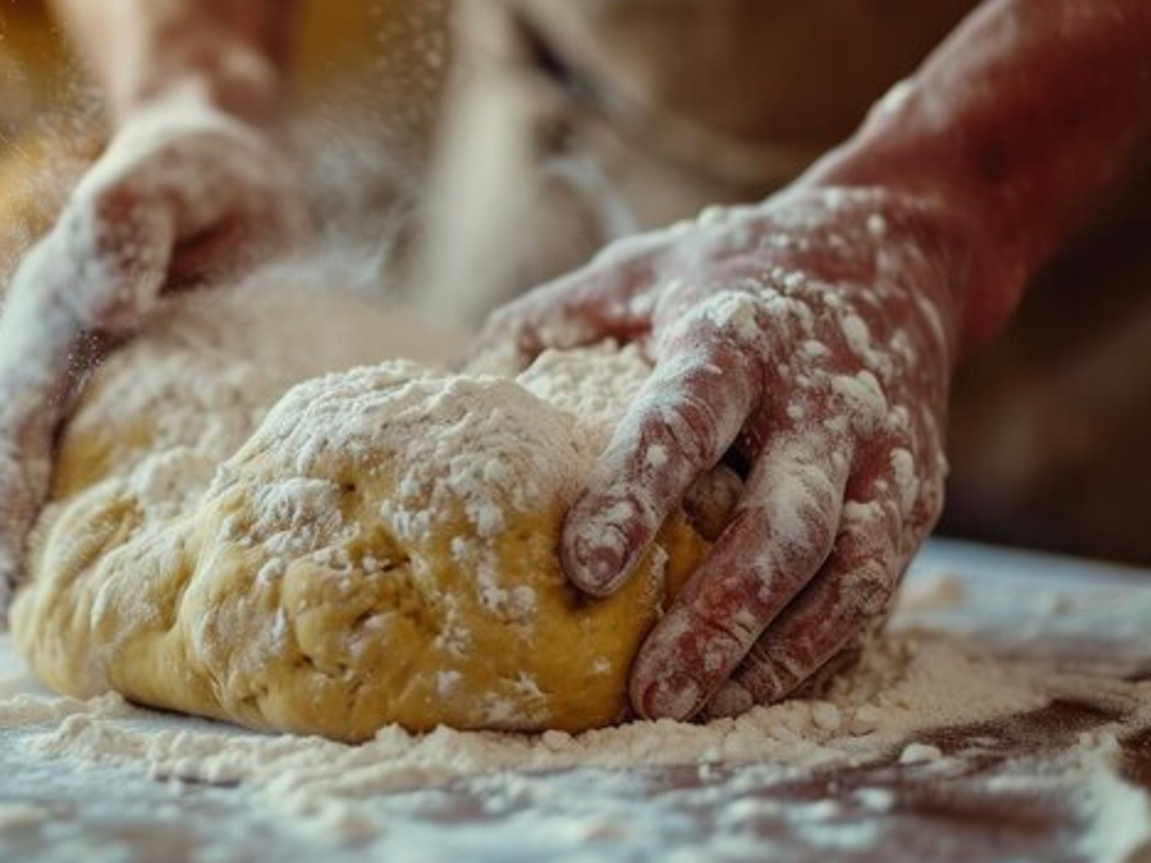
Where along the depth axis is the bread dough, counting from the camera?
33.9 inches
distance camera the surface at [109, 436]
38.9 inches
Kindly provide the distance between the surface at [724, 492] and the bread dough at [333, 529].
5.1 inches
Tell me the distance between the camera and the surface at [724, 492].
34.6 inches
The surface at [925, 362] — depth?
36.9 inches
